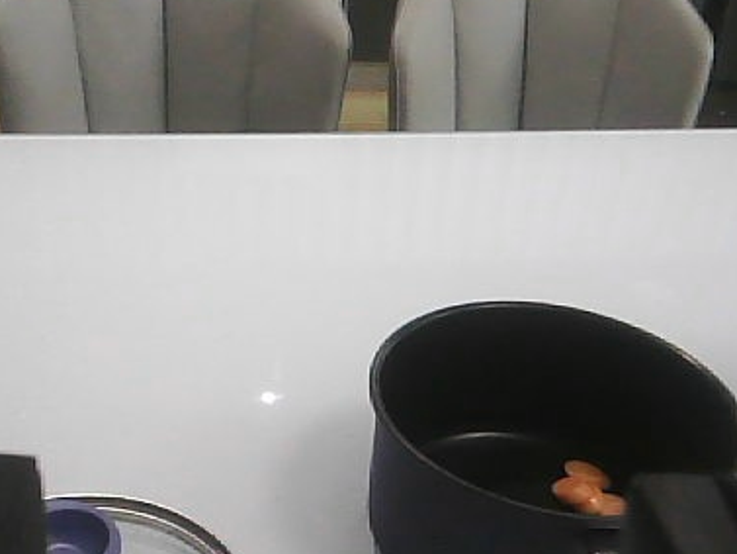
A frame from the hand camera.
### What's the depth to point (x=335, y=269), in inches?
Approximately 28.2 inches.

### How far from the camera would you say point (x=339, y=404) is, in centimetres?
Approximately 56.4 centimetres.

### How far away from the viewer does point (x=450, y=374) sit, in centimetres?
Approximately 51.5 centimetres.

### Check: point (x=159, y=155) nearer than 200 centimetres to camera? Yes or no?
Yes.

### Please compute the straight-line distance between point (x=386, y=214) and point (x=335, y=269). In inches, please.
Approximately 4.4 inches.

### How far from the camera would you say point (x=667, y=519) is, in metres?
Approximately 0.097 metres.

